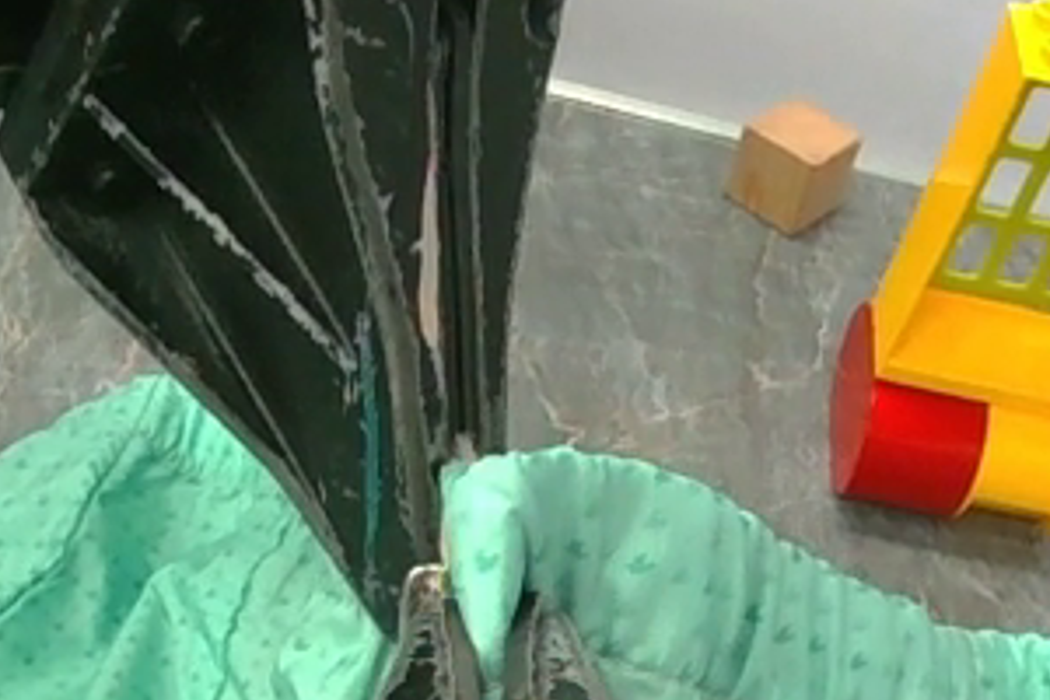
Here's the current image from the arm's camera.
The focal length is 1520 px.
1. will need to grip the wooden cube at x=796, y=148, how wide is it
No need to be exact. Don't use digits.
four centimetres
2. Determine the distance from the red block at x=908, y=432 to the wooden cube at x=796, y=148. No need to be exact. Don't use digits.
thirteen centimetres
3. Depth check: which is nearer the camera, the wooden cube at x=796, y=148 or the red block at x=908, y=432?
the red block
